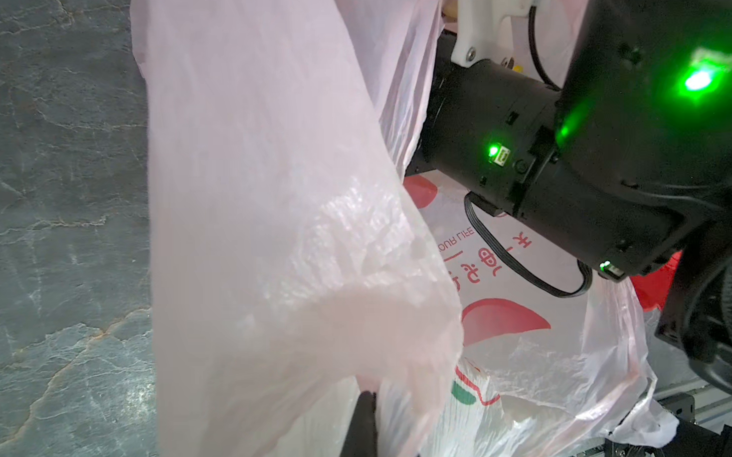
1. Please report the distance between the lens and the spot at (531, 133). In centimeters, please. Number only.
13.0
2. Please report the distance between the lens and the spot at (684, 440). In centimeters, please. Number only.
39.6
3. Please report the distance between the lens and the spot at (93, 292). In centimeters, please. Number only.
21.8
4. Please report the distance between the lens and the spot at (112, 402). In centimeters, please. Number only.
22.3
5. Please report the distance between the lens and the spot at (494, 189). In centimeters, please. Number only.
14.4
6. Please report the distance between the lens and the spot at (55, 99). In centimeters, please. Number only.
21.0
